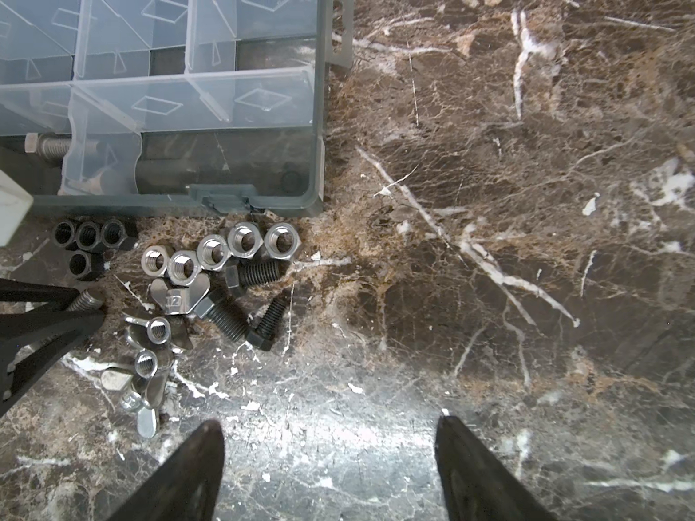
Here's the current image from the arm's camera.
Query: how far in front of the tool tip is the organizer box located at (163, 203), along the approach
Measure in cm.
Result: 11.1 cm
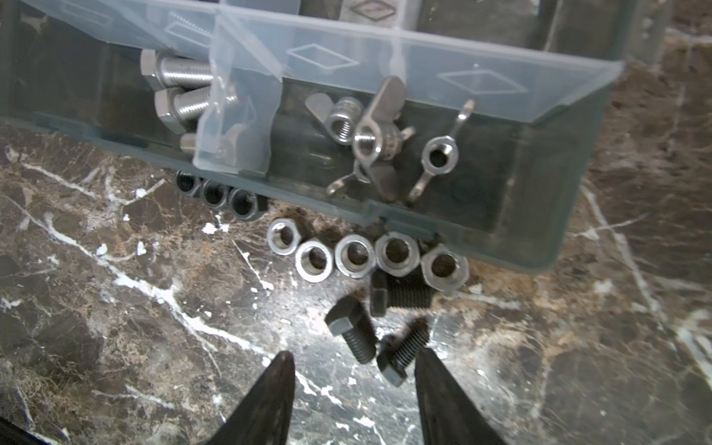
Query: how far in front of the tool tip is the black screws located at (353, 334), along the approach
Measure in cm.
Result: 3.8 cm
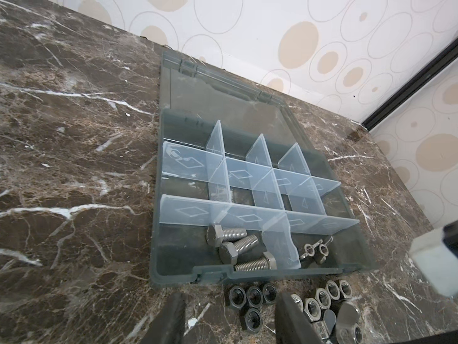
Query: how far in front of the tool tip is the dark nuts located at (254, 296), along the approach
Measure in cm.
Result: 10.0 cm
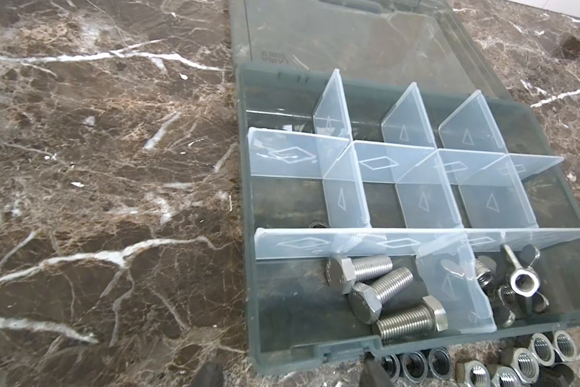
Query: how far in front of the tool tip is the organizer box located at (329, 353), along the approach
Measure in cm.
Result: 5.5 cm
